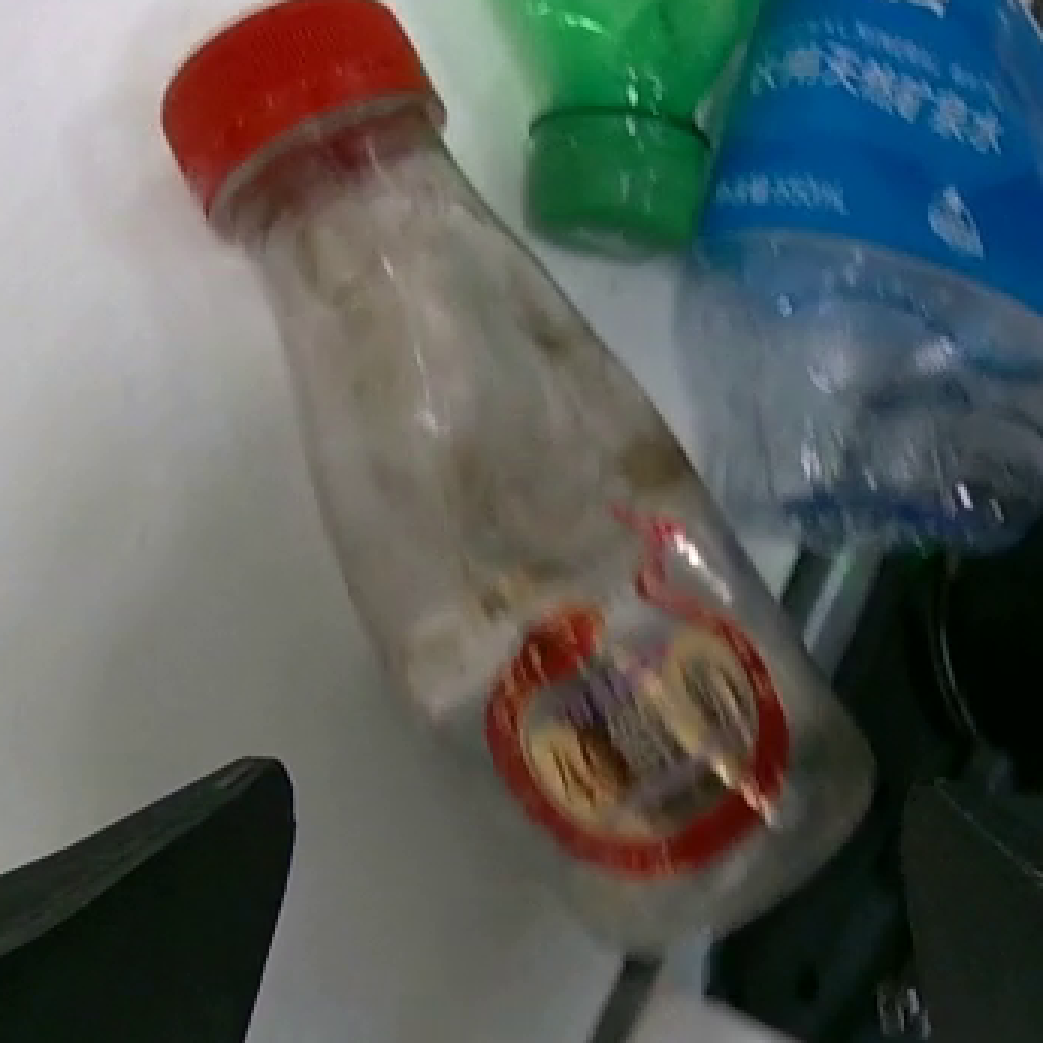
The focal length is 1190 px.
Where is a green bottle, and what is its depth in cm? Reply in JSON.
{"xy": [609, 52], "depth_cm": 19.8}
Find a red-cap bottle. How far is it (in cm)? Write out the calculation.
Position in the image: (518, 506)
Opposite edges: (206, 41), (752, 916)
Span in pixels = √((752 - 206)² + (916 - 41)²) = 1031 px
Physical span ≈ 14.6 cm
Distance = focal length · physical span / span in pixels = 1190 · 14.6 / 1031 = 16.9 cm
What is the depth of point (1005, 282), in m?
0.200
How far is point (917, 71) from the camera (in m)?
0.196
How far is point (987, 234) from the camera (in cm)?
19.9
